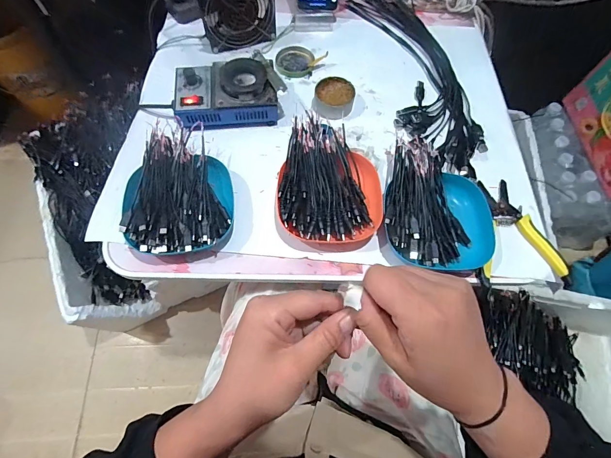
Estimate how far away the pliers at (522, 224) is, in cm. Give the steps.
Edge pixels: (477, 180), (569, 287)
Physical size across the view ≈ 19.2 cm
Size in pixels = √((569 − 477)² + (287 − 180)²) = 141 px
Focal length ≈ 330 px
Depth = focal length × physical size / size in pixels = 330 × 19.2 / 141 = 44.9 cm
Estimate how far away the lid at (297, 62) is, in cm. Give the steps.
Edge pixels: (274, 59), (315, 59)
Physical size across the view ≈ 7.1 cm
Size in pixels = 315 − 274 = 41 px
Depth = focal length × physical size / size in pixels = 330 × 7.1 / 41 = 57.1 cm
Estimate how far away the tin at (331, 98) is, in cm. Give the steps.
Edge pixels: (313, 98), (354, 98)
Physical size across the view ≈ 6.7 cm
Size in pixels = 354 − 313 = 41 px
Depth = focal length × physical size / size in pixels = 330 × 6.7 / 41 = 53.9 cm
